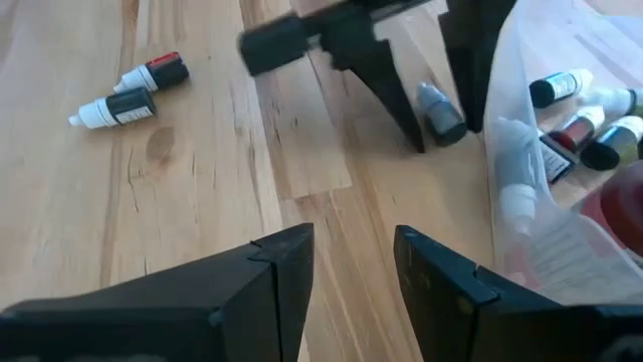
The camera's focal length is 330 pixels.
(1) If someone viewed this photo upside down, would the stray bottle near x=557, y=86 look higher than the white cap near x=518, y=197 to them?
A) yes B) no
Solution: B
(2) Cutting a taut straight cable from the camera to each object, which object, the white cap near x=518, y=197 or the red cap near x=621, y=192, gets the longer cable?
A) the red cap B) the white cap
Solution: B
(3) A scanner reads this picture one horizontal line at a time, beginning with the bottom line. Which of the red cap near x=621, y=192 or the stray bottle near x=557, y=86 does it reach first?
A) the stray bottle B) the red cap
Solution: B
